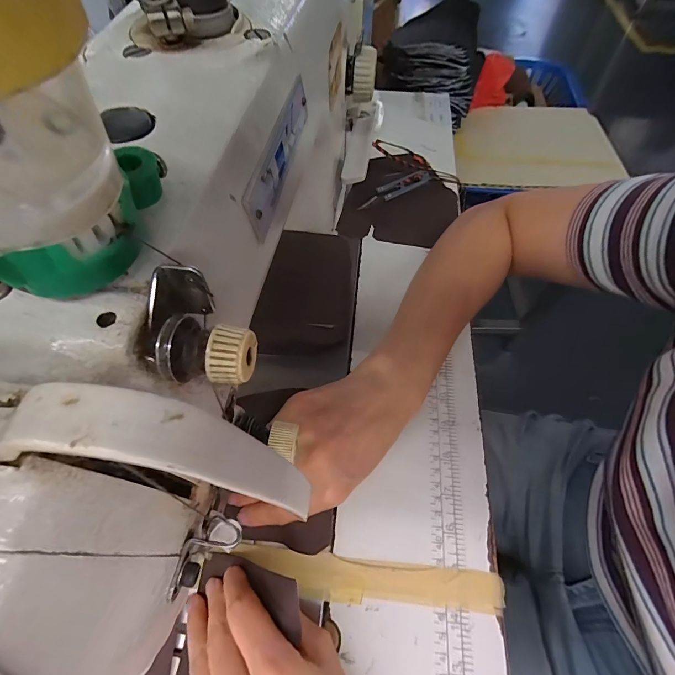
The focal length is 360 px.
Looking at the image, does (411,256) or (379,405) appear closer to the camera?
(379,405)

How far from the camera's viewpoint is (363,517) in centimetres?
26.0

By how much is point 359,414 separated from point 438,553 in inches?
4.52

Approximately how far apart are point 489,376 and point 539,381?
0.493 feet

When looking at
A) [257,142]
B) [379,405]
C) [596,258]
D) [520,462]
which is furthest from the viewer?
[520,462]

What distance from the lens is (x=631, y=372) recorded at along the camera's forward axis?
3.424ft

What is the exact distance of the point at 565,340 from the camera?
1.061 meters

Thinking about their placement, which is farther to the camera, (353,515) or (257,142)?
(353,515)

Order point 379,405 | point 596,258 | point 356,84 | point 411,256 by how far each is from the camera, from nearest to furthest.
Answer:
point 379,405 < point 596,258 < point 356,84 < point 411,256

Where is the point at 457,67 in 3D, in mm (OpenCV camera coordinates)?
(183, -415, 551)

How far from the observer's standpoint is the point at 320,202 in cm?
35.5

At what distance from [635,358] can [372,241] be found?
3.410ft

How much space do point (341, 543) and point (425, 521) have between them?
62mm

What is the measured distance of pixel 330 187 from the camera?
1.168ft

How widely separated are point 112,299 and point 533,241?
33.4cm

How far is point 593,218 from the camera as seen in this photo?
0.863 ft

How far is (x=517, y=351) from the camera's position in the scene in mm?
1110

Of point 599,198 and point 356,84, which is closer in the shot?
point 599,198

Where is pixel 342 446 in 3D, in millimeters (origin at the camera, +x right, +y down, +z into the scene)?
(3, 66, 218)

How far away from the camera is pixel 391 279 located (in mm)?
411

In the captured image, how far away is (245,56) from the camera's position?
0.488ft

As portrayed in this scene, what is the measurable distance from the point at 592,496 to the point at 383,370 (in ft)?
0.937

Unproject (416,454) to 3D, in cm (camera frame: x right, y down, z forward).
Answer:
(6.2, 9.2, 28.3)
